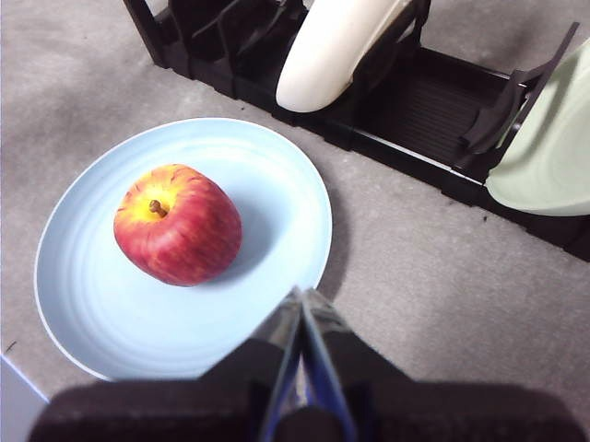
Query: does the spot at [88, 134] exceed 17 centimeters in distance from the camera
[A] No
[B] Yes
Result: B
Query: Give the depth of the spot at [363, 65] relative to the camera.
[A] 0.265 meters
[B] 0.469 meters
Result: A
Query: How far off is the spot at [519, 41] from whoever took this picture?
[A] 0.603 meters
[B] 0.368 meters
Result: B
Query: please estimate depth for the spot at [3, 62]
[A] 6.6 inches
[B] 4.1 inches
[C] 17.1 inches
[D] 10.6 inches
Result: C
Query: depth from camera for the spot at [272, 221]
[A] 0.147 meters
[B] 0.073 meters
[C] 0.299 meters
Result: C
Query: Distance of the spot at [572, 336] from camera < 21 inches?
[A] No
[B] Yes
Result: B
